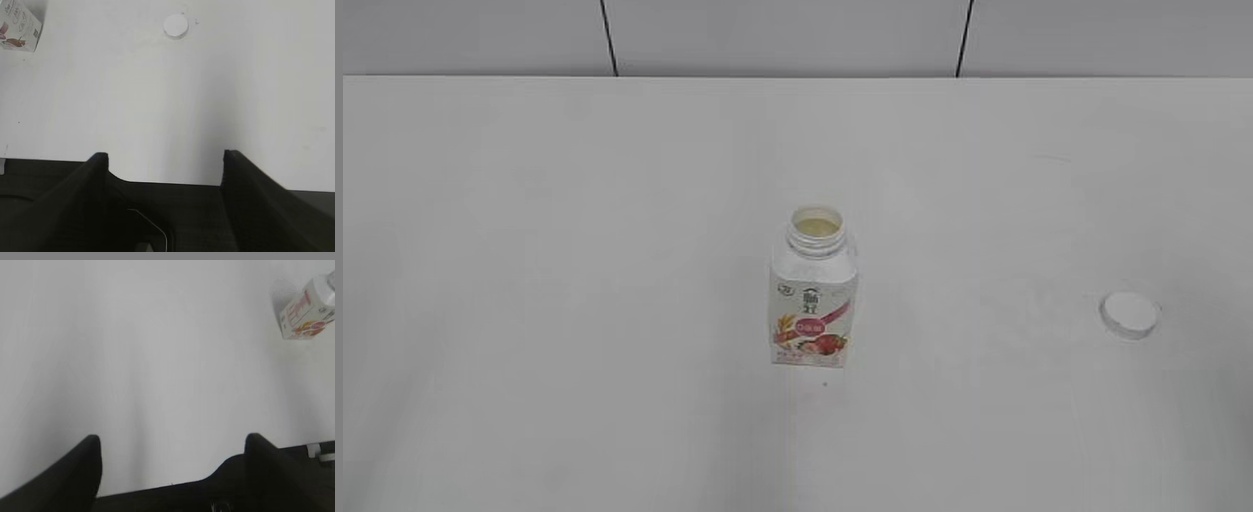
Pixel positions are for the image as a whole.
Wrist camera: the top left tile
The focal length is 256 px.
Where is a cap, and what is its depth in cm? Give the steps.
Pixel: (175, 26)
Edge pixels: (162, 26), (188, 26)
Span in the image = 188 - 162 = 26 px
Real span ~ 4.0 cm
Distance from the camera = focal length * real span / span in the image = 256 * 4.0 / 26 = 39.4 cm
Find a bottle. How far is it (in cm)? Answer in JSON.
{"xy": [18, 26], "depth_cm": 36.9}
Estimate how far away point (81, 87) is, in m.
0.394
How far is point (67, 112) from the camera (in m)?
0.384
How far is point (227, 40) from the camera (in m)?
0.402
